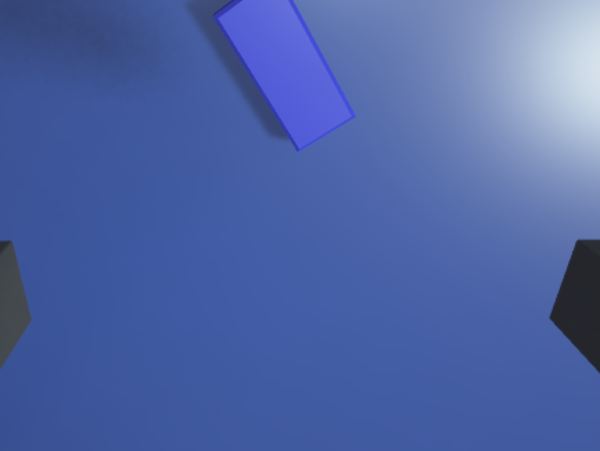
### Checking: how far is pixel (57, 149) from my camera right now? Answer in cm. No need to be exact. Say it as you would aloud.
twenty centimetres

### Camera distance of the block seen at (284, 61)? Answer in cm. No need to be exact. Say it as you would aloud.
eighteen centimetres

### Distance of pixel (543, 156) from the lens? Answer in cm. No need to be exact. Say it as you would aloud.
twenty-three centimetres

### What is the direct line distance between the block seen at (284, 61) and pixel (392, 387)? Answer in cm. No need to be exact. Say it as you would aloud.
nineteen centimetres

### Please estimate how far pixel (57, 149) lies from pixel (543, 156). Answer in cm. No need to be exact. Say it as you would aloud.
twenty centimetres

